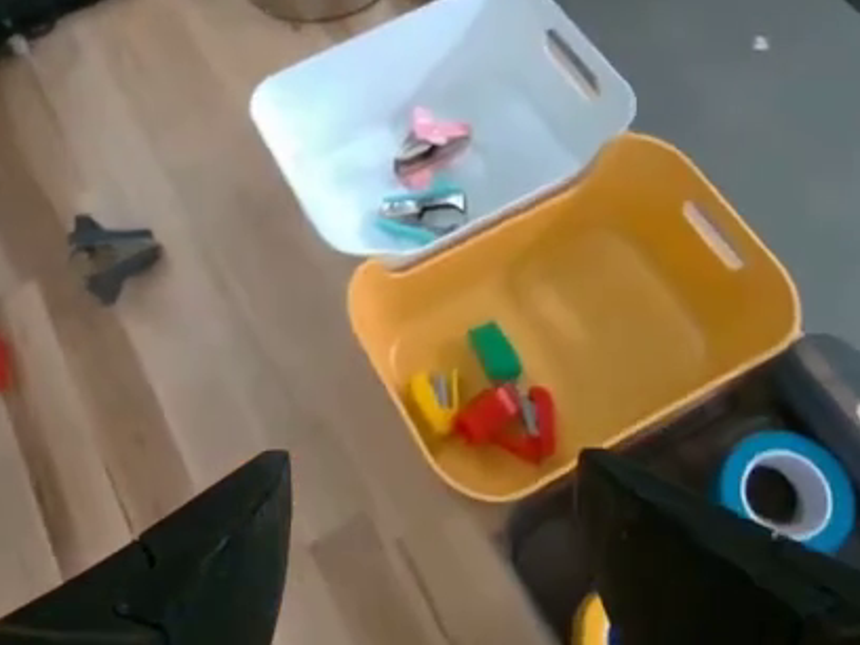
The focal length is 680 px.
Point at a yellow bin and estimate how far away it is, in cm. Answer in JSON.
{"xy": [631, 285], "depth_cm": 42.3}
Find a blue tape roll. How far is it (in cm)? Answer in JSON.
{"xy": [780, 452], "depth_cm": 33.2}
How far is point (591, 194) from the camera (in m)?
0.403
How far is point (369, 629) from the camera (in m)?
0.366
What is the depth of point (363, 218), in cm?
45.3
